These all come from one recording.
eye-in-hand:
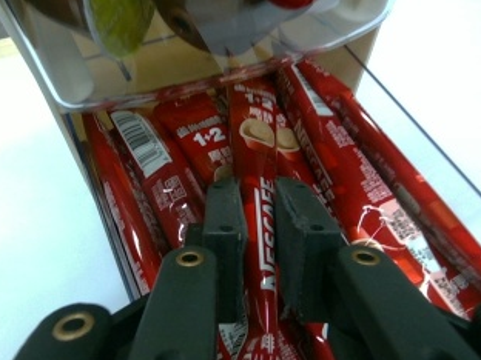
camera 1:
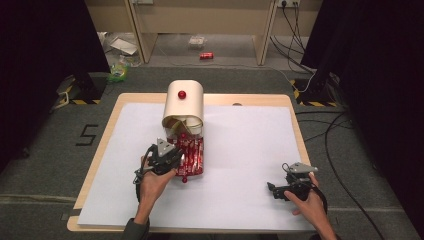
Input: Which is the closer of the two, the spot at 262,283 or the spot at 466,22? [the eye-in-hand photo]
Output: The spot at 262,283.
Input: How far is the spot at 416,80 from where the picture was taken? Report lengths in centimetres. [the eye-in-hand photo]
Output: 28.0 cm.
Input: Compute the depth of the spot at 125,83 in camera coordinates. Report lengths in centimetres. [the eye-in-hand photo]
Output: 9.7 cm.
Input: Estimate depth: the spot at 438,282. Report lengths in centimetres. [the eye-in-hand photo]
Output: 9.8 cm.
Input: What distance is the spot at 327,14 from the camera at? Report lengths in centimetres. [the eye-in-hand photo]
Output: 11.6 cm.
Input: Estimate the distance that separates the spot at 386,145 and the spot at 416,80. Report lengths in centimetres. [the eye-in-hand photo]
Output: 18.5 cm.
